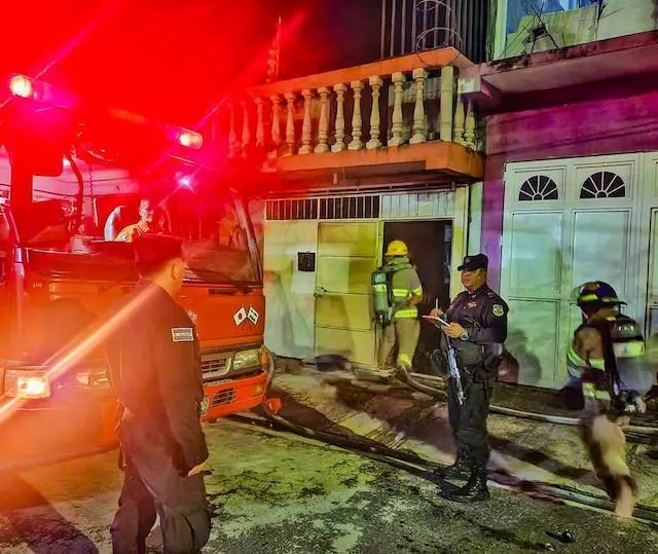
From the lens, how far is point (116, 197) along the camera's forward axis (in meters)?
5.09

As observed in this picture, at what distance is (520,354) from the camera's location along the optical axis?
22.7 feet

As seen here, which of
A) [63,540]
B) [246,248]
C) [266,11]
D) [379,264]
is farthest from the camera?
[266,11]

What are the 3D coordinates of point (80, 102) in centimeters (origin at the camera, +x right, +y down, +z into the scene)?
(-168, -118, 360)

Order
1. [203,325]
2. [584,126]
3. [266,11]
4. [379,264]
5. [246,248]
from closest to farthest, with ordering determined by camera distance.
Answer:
[203,325] < [246,248] < [584,126] < [379,264] < [266,11]

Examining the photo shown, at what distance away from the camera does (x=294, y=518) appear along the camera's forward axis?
342 centimetres

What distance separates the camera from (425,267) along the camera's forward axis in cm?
898

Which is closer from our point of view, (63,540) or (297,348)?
(63,540)

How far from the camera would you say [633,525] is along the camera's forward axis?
3.45m

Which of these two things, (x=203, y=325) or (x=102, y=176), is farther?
(x=102, y=176)

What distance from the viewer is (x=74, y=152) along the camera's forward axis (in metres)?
4.20

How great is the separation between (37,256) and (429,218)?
539 cm

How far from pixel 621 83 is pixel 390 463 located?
5.19 meters

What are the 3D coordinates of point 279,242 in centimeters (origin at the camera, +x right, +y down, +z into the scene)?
(-85, -59, 900)

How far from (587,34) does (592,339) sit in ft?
14.3

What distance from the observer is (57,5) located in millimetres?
9266

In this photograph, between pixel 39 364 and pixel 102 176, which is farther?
pixel 102 176

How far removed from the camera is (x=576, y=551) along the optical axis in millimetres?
3154

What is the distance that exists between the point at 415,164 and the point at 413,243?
7.06ft

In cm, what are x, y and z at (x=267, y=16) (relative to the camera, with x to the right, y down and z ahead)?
(-114, -483, 986)

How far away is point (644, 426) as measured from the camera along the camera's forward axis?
527cm

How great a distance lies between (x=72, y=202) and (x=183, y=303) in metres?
1.62

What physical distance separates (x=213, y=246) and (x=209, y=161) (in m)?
0.77
